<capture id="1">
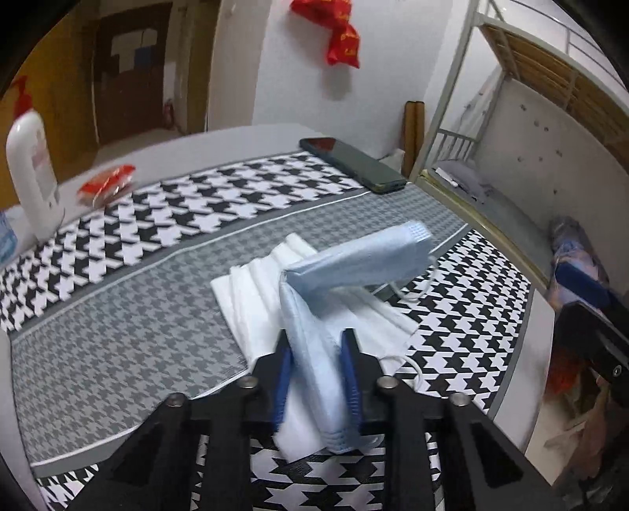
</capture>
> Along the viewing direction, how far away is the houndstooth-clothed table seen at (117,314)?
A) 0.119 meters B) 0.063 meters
A)
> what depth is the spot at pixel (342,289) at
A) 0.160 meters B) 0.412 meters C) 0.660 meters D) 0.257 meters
A)
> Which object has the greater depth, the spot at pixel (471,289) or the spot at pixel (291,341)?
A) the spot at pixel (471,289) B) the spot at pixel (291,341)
A)
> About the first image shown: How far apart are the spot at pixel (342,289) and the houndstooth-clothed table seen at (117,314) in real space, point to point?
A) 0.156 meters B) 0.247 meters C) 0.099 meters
A)
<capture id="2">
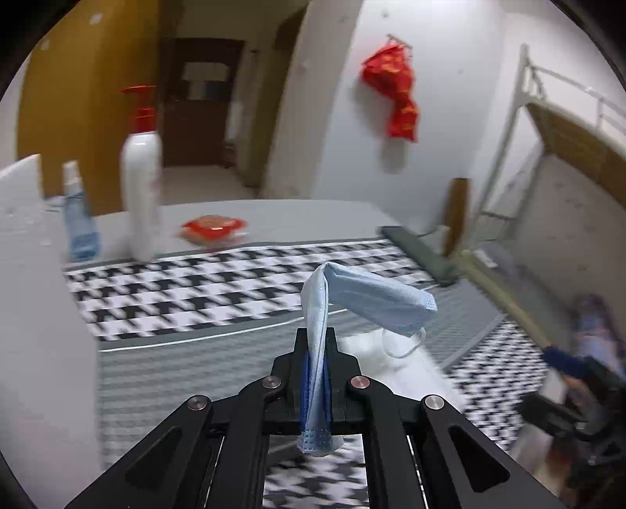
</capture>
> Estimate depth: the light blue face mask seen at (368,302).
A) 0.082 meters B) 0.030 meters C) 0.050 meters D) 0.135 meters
D)
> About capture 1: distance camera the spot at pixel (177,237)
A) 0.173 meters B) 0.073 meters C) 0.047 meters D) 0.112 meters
A)
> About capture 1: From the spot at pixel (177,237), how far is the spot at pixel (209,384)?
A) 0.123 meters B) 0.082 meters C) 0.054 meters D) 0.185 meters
A)
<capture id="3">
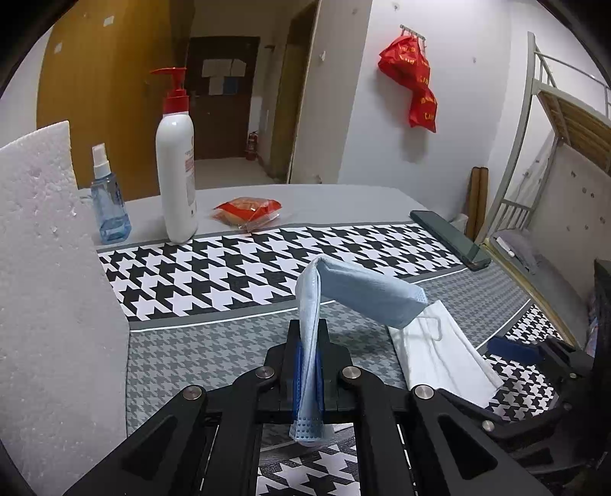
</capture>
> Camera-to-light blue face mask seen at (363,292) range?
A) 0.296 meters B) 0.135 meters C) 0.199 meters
B)
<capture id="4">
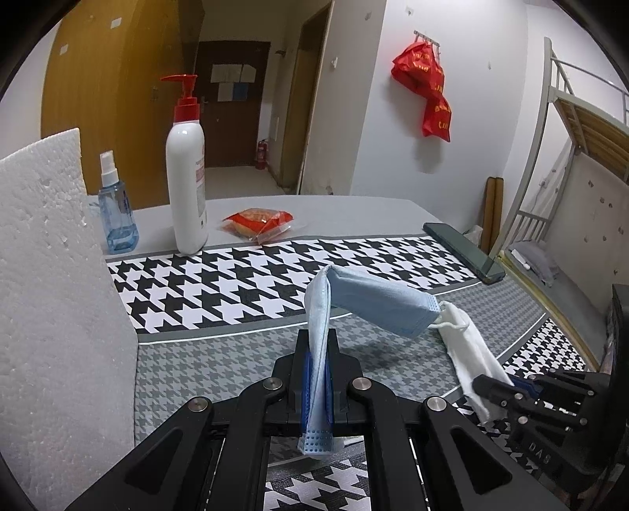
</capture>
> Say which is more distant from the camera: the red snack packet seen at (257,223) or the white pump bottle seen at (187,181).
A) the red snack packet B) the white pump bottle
A)
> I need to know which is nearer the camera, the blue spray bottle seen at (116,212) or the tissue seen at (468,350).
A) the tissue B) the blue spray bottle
A)
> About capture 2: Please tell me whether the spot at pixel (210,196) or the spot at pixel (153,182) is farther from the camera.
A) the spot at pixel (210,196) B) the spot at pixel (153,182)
A)
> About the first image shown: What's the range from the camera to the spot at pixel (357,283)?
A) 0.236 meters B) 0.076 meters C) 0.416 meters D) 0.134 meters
D)
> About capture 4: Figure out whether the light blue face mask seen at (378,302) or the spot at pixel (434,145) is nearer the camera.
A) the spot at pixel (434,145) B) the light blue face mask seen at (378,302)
B)
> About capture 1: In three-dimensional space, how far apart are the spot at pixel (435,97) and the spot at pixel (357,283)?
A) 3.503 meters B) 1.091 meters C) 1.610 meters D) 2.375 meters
D)
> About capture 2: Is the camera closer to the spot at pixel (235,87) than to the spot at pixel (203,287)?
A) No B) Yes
A)
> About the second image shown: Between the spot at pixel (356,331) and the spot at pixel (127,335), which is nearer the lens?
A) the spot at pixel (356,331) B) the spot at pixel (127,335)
B)
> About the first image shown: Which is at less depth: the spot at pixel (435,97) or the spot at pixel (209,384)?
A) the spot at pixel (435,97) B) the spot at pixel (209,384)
B)
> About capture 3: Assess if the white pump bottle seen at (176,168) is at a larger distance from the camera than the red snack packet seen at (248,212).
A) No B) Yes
A)
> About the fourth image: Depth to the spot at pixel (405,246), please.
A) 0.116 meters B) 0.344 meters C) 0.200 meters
B)
